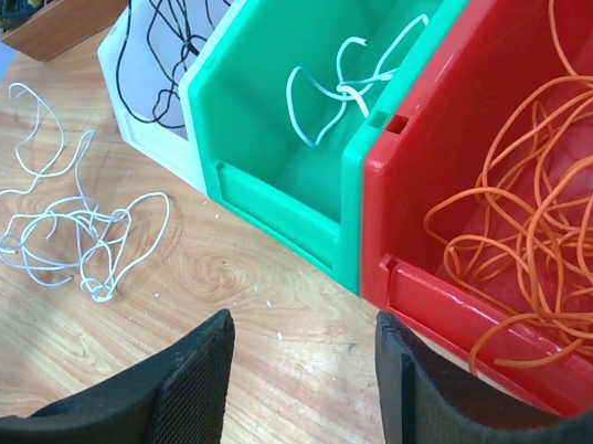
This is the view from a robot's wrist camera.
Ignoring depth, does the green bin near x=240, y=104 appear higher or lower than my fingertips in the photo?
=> Higher.
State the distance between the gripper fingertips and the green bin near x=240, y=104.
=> Roughly 149mm.
